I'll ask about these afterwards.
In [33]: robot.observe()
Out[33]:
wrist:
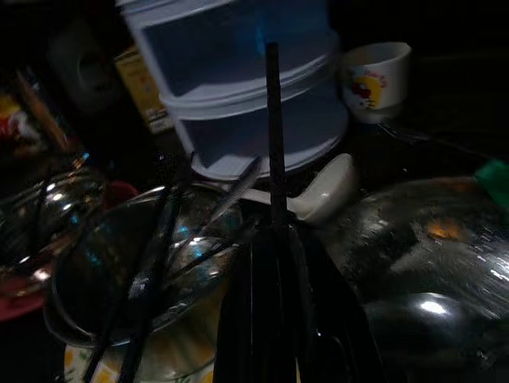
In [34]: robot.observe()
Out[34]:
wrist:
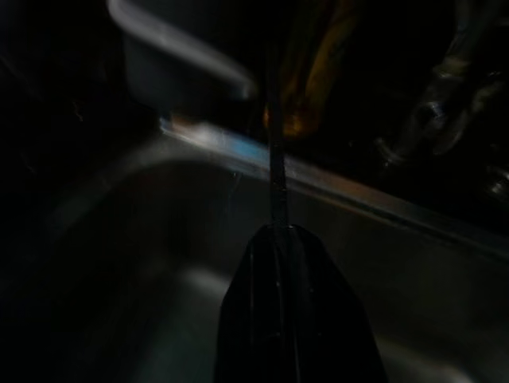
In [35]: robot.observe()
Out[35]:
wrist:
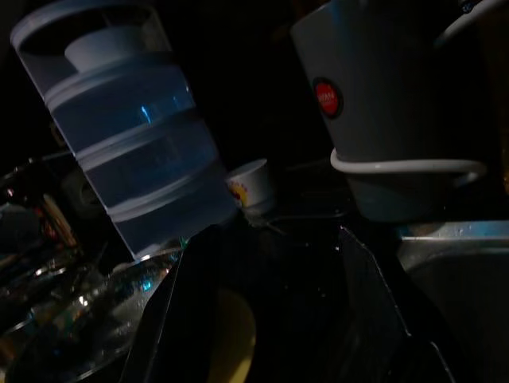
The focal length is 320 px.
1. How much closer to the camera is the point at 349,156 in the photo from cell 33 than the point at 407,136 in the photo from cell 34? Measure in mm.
46 millimetres
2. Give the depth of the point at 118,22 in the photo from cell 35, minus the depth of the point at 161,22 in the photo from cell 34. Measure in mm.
257 millimetres
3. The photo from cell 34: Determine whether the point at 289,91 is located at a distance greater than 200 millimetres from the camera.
yes
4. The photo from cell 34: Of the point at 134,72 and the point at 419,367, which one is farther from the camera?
the point at 419,367
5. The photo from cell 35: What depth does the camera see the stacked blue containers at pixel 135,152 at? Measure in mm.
roughly 533 millimetres
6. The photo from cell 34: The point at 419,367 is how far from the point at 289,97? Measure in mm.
roughly 362 millimetres
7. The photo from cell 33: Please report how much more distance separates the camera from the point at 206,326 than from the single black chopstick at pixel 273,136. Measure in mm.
roughly 82 millimetres
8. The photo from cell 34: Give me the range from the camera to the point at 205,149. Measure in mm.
roughly 317 millimetres
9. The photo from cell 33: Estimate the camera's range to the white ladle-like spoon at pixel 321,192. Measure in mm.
roughly 275 millimetres
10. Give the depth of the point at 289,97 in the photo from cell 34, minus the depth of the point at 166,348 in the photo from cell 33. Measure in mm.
115 millimetres
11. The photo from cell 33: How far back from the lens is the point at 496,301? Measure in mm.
roughly 168 millimetres
